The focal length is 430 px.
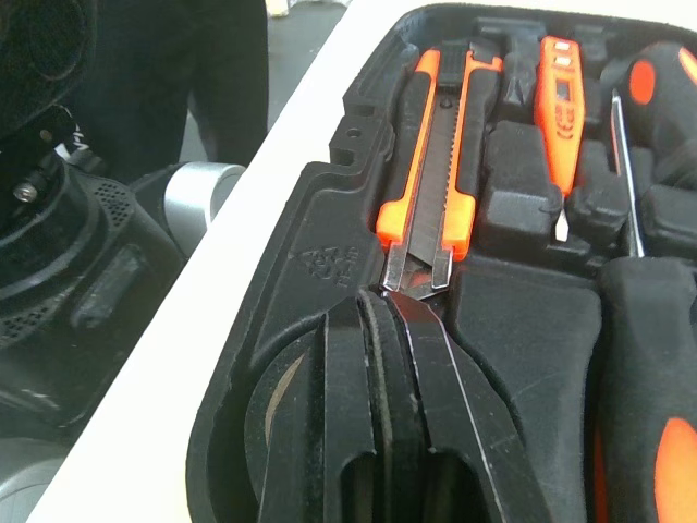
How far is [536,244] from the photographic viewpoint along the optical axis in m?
0.120

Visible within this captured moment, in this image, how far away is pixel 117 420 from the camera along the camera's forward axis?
0.106m

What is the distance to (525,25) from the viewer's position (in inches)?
7.68

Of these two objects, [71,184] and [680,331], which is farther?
[71,184]

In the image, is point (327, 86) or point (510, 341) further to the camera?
point (327, 86)

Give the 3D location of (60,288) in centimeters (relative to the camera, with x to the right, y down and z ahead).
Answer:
(-14.3, 1.3, 21.0)

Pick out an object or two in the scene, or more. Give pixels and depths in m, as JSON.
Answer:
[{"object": "black tape roll", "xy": [259, 415], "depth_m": 0.090}]

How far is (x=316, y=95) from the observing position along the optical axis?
194 millimetres

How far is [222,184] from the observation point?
12.94 inches

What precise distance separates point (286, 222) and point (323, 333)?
49 millimetres

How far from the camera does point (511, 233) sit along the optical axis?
0.398ft

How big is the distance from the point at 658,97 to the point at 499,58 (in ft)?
0.219

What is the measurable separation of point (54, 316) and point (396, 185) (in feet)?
0.593

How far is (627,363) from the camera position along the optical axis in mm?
87

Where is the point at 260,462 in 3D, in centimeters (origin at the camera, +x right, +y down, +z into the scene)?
(-1.7, 4.0, 8.4)

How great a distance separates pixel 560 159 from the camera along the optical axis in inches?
5.39

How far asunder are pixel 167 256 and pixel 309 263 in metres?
0.197

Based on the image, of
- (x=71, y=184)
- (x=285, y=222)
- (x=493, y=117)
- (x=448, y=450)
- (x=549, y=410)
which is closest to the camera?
(x=448, y=450)
